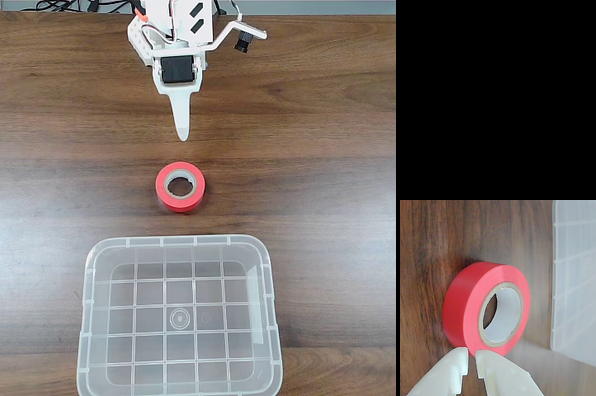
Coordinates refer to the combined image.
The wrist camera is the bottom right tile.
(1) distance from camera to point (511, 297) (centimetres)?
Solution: 14 centimetres
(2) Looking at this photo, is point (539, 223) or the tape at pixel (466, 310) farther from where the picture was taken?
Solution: Point (539, 223)
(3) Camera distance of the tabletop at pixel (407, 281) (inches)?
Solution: 4 inches
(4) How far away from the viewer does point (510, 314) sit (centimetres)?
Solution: 14 centimetres
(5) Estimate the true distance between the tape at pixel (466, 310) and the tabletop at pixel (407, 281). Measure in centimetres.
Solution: 4 centimetres
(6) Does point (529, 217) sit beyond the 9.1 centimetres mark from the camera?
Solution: Yes
